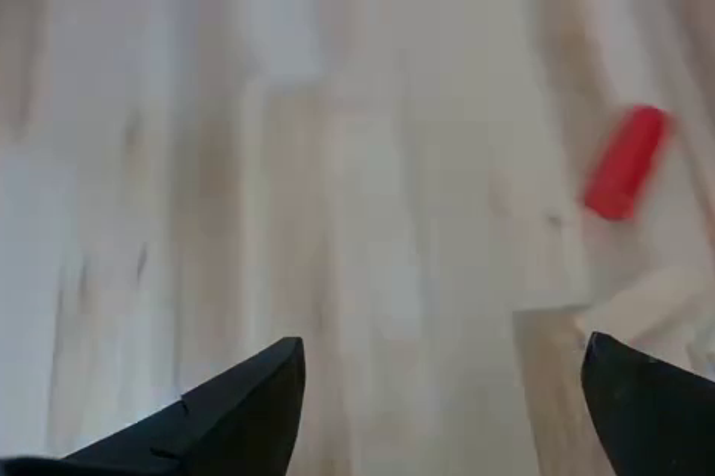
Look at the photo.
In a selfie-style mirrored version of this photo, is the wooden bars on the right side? no
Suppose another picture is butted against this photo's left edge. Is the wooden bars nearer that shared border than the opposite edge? no
